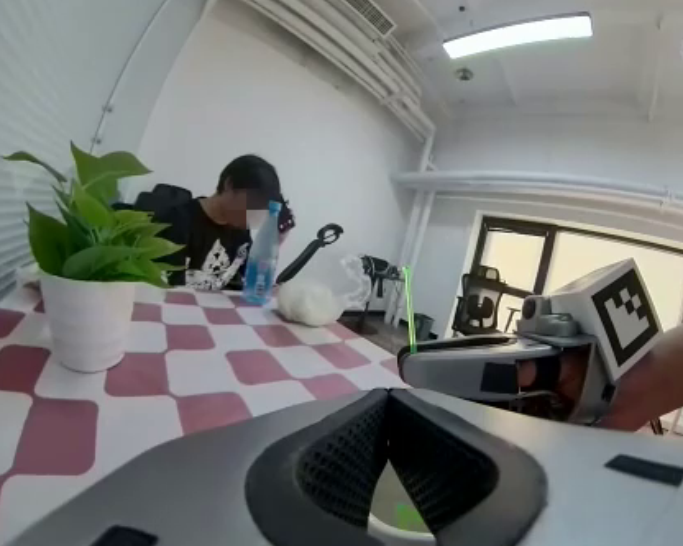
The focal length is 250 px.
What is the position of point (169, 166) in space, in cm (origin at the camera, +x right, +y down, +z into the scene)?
(-141.9, -84.0, 178.1)

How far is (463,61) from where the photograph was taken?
2.08 meters

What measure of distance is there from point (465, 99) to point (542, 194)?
70.17 inches

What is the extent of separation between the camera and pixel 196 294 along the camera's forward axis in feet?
1.66

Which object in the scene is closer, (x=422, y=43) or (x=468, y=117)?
(x=422, y=43)

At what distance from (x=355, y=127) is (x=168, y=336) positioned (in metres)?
3.11

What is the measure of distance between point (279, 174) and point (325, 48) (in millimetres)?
1342

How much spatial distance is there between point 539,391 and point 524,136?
3.44m

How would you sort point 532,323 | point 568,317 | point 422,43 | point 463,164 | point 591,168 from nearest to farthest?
point 568,317, point 532,323, point 591,168, point 422,43, point 463,164

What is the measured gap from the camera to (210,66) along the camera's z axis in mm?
1710

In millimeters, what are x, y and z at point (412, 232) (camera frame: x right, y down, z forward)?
(991, -581, 3330)

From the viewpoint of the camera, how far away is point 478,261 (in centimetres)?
297.3

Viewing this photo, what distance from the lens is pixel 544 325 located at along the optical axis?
139mm

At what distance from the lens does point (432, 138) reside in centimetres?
293.3

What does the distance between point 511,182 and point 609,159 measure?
121.2 centimetres

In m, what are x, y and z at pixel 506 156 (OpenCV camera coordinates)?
(1.965, -1.447, 2.414)

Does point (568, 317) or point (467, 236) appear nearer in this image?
point (568, 317)

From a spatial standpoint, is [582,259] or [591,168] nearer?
[591,168]

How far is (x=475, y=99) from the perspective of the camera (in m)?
2.60

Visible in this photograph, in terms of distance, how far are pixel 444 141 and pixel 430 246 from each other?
1.56m

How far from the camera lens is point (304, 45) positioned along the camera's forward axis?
6.927 ft

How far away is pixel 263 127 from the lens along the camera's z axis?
7.164ft

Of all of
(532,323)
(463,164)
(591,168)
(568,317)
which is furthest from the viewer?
(463,164)
